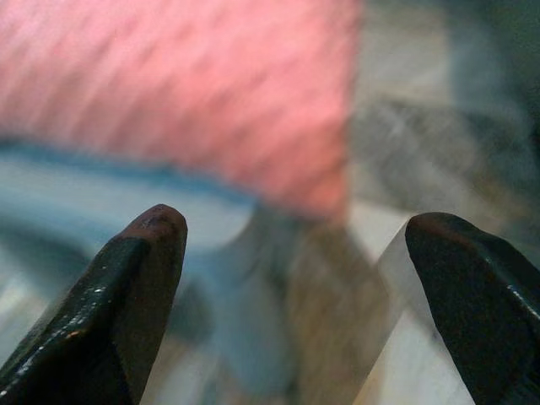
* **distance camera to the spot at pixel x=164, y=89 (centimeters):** 21.2
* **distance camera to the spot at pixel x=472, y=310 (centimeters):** 7.2
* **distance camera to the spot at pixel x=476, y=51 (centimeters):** 80.5
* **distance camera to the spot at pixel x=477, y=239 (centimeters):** 7.5
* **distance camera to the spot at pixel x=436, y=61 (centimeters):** 79.5
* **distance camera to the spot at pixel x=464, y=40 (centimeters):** 82.3
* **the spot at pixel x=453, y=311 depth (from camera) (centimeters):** 7.9
